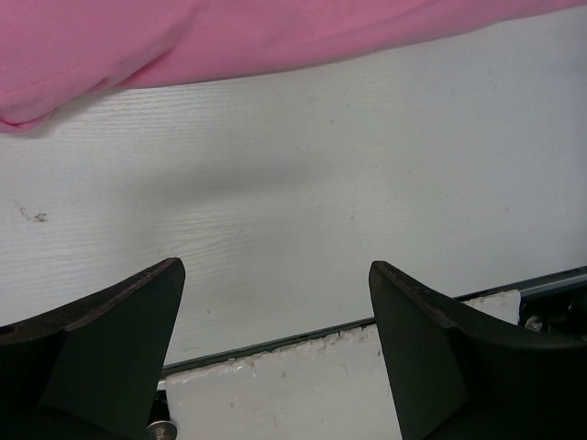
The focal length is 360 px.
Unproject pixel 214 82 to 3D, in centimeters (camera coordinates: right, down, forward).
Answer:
(-5.7, -10.7, 26.7)

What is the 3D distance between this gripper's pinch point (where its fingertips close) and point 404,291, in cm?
5.8

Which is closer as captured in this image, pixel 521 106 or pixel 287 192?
pixel 287 192

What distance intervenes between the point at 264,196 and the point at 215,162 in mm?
48

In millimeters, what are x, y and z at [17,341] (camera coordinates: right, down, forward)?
(-50, 21, 65)

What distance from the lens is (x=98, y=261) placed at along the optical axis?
0.267 m

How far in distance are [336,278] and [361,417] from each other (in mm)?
168

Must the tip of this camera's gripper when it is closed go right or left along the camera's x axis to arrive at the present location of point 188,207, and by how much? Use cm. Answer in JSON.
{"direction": "left", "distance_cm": 7.4}

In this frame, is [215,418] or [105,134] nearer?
[105,134]

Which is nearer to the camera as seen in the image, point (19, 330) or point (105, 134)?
point (19, 330)

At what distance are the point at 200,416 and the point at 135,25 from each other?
31.9cm

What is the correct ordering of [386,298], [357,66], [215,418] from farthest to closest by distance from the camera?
1. [215,418]
2. [357,66]
3. [386,298]

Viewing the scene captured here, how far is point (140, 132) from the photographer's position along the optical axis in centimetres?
25.8

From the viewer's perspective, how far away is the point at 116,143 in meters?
0.254

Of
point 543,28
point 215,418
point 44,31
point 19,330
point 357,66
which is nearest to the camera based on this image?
point 19,330

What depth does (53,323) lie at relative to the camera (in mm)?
82

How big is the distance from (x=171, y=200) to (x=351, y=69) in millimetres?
183

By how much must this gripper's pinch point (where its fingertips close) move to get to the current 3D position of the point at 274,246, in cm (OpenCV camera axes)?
(-0.8, 0.1, 16.2)

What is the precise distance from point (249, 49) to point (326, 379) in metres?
0.308

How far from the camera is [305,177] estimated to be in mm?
307

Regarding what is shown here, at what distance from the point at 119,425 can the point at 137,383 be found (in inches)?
0.51

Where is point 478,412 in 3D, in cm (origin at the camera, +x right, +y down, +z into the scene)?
(3.7, 3.6, 6.9)

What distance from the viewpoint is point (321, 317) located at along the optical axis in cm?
34.2

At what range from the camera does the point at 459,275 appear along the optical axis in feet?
1.275

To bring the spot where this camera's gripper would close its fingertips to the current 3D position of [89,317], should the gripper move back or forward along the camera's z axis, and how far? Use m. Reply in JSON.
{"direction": "back", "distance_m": 0.064}

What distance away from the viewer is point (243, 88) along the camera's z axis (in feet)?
0.900

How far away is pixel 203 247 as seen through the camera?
29.1 cm
